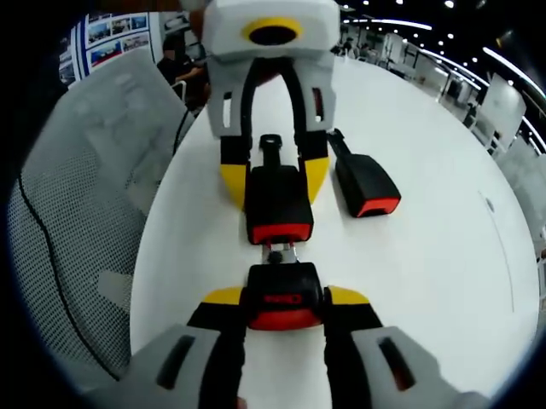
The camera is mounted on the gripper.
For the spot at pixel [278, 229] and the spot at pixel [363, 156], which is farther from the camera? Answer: spot at pixel [363, 156]
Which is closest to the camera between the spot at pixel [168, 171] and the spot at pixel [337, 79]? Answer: spot at pixel [168, 171]
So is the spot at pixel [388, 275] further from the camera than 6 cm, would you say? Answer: Yes
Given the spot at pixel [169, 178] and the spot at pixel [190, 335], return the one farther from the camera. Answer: spot at pixel [169, 178]
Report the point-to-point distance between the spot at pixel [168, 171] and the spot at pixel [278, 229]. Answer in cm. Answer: 17.1
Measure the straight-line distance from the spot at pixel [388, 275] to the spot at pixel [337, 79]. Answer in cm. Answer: 61.1
